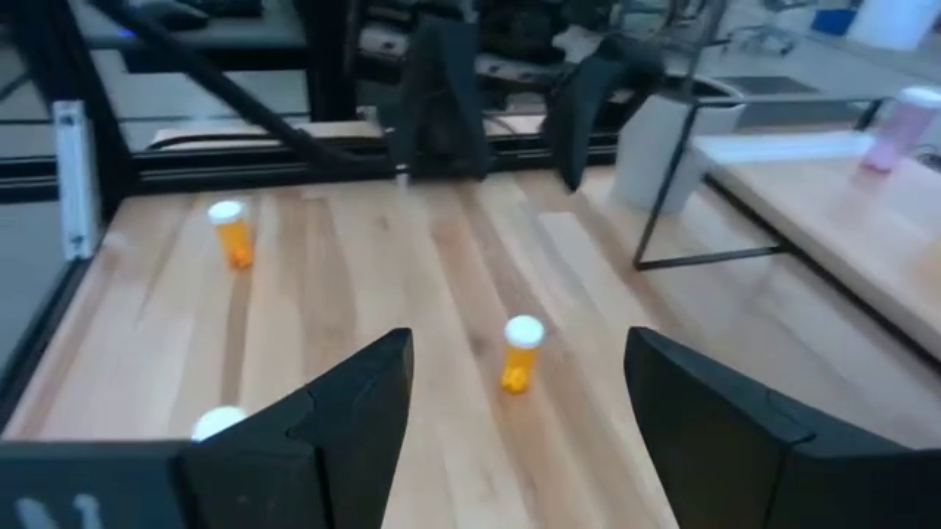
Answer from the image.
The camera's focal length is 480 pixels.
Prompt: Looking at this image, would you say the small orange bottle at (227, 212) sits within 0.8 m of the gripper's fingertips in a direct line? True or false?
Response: true

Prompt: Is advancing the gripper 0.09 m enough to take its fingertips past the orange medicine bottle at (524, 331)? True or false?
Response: false

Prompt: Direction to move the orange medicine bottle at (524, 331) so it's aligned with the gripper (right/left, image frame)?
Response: left

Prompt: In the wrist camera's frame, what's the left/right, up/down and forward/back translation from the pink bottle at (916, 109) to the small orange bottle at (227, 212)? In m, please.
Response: 0.556 m to the left; 0.071 m down; 0.062 m forward

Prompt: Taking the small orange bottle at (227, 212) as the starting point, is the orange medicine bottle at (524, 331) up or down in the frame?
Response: down

